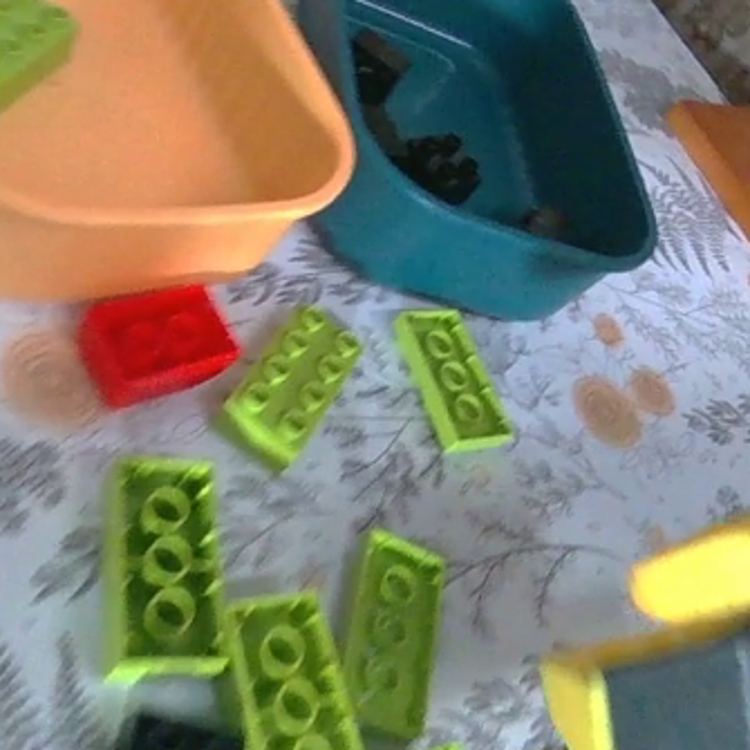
The off-center distance of the lime-green square brick at column 12, row 41 from the gripper centerline is 118 mm to the left.
The range from the camera to the lime-green square brick at column 12, row 41 is 342 mm.
In the gripper's frame, the lime-green square brick at column 12, row 41's up/down displacement from the approach line is 31 mm up.
